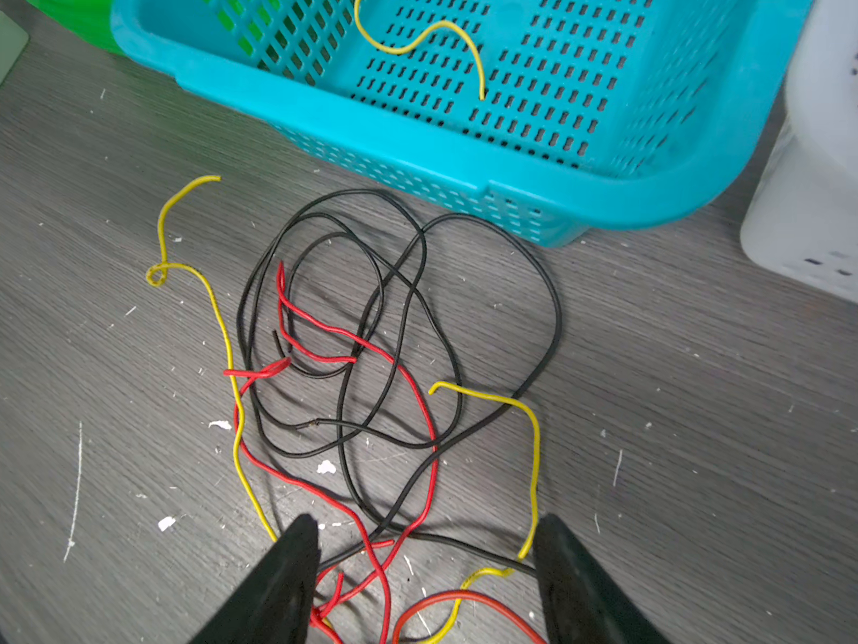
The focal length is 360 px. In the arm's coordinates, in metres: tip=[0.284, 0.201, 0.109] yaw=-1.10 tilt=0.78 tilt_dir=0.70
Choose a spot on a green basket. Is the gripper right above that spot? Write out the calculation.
Green basket: at (95, 34)
Spot straight below the gripper: (476, 488)
Gap right in the picture ≈ -0.276 m
Gap up in the picture ≈ 0.296 m
Picture right, in the arm's axes = (cos(yaw), sin(yaw)) = (cos(-1.10), sin(-1.10)) = (0.454, -0.891)
Picture up, in the arm's axes = (-sin(yaw), cos(yaw)) = (0.891, 0.454)
Move = gap right × picture right + gap up × picture up = -0.276 × (0.454, -0.891) + 0.296 × (0.891, 0.454) = (0.138, 0.380) m
Goal = tip + move = (0.284, 0.201) + (0.138, 0.380) = (0.422, 0.581) m
Length of the move = √(0.138² + 0.380²) = 0.404 m
Lined up (within 0.02 m)? 0.404 ≥ 0.02, so no
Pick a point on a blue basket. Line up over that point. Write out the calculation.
Blue basket: at (610, 132)
Spot straight below the gripper: (476, 488)
Gap right in the picture ≈ 0.083 m
Gap up in the picture ≈ 0.178 m
Picture right, in the arm's axes = (cos(yaw), sin(yaw)) = (cos(-1.10), sin(-1.10)) = (0.454, -0.891)
Picture up, in the arm's axes = (-sin(yaw), cos(yaw)) = (0.891, 0.454)
Move = gap right × picture right + gap up × picture up = 0.083 × (0.454, -0.891) + 0.178 × (0.891, 0.454) = (0.196, 0.007) m
Goal = tip + move = (0.284, 0.201) + (0.196, 0.007) = (0.480, 0.208) m
Length of the move = √(0.196² + 0.007²) = 0.196 m
Lined up to begin with (within 0.02 m)? 0.196 ≥ 0.02, so no
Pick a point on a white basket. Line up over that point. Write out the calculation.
White basket: at (818, 240)
Spot straight below the gripper: (476, 488)
Gap right in the picture ≈ 0.133 m
Gap up in the picture ≈ 0.088 m
Picture right, in the arm's axes = (cos(yaw), sin(yaw)) = (cos(-1.10), sin(-1.10)) = (0.454, -0.891)
Picture up, in the arm's axes = (-sin(yaw), cos(yaw)) = (0.891, 0.454)
Move = gap right × picture right + gap up × picture up = 0.133 × (0.454, -0.891) + 0.088 × (0.891, 0.454) = (0.139, -0.079) m
Goal = tip + move = (0.284, 0.201) + (0.139, -0.079) = (0.423, 0.122) m
Length of the move = √(0.139² + (-0.079)²) = 0.160 m
Lined up to begin with (within 0.02 m)? 0.160 ≥ 0.02, so no
